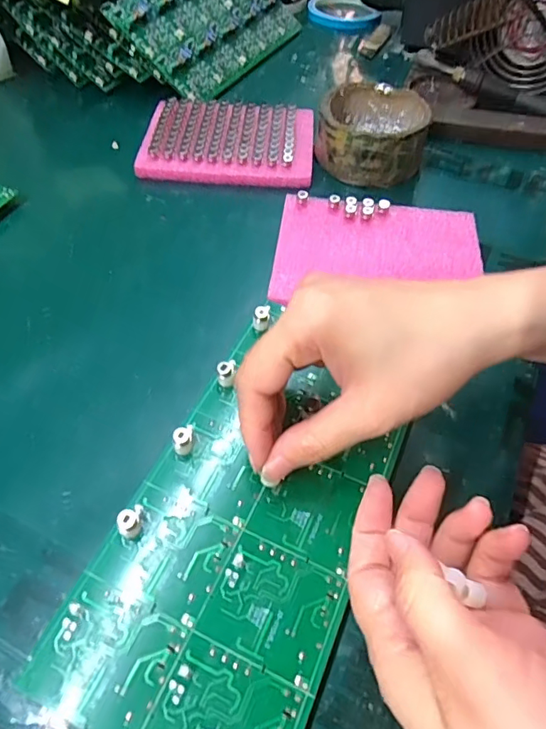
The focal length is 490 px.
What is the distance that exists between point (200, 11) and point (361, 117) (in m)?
0.204

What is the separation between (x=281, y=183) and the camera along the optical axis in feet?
1.307

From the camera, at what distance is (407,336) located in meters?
0.196

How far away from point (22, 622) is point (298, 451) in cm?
13.8

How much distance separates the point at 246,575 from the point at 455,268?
0.238m

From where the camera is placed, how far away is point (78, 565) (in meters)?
0.225

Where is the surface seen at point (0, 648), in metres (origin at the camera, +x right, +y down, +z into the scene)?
(-0.113, 0.117, 0.204)

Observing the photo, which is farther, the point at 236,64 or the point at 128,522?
the point at 236,64

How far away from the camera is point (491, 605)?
7.41 inches

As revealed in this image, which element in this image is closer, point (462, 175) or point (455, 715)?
point (455, 715)

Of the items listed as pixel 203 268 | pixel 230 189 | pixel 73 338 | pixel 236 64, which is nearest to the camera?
pixel 73 338

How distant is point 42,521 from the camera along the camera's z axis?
0.237 m

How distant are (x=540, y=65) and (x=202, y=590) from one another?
1.787 feet

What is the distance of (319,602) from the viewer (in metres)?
0.212

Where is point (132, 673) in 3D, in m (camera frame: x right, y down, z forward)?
(-0.055, 0.121, 0.193)

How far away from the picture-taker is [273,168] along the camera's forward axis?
39.8 cm

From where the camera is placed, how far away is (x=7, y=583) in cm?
21.9

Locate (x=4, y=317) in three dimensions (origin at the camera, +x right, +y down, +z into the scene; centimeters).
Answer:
(-16.9, -3.0, 31.0)

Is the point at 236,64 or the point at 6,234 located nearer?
the point at 6,234

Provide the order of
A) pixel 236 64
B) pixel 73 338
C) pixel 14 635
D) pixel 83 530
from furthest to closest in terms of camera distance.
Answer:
pixel 236 64, pixel 73 338, pixel 83 530, pixel 14 635

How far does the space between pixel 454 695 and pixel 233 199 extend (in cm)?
35.2

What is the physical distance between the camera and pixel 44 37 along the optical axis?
0.459m

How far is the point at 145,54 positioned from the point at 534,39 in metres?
0.360
